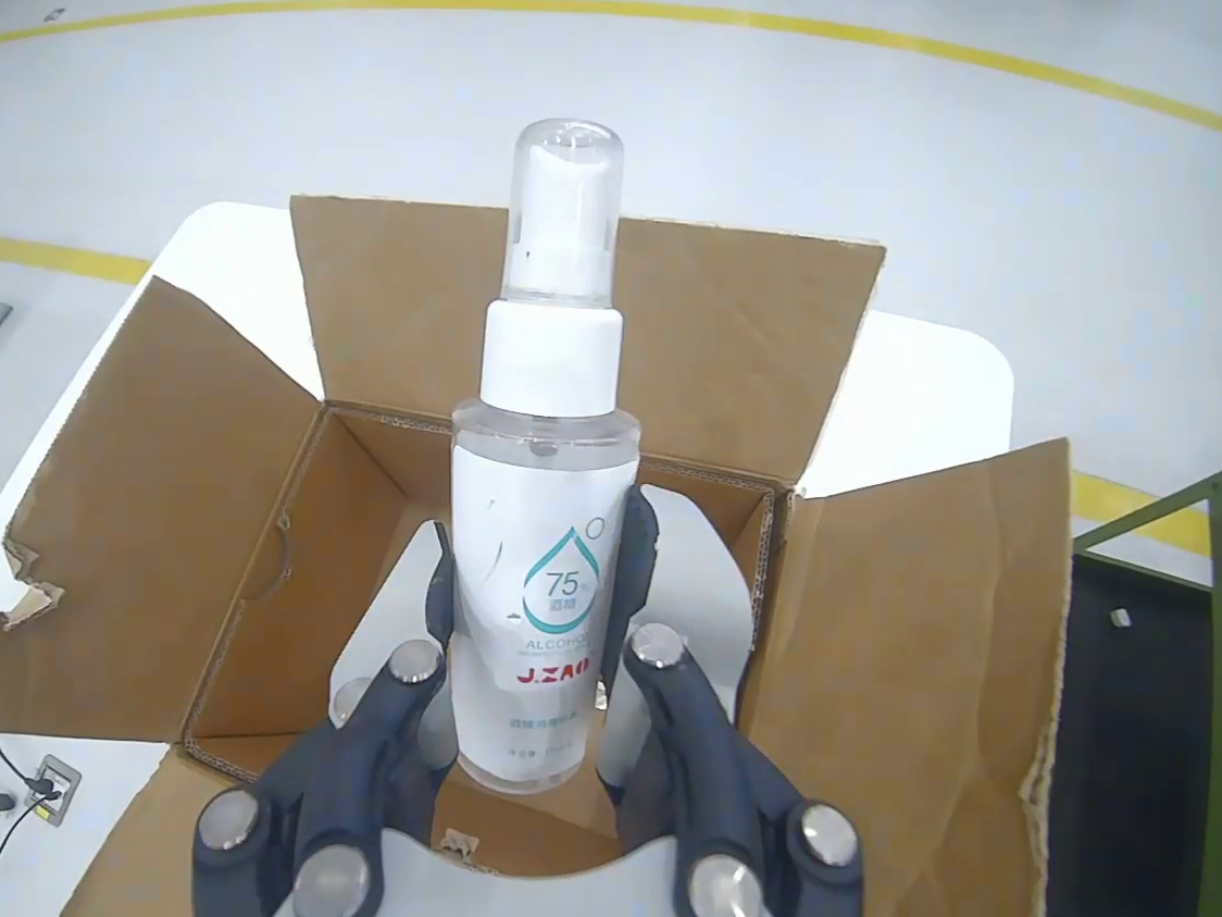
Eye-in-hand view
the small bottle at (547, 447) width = 3.8 centimeters
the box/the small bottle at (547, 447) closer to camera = The small bottle
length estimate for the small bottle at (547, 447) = 14.6 centimeters
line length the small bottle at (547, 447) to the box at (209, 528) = 26.6 centimeters
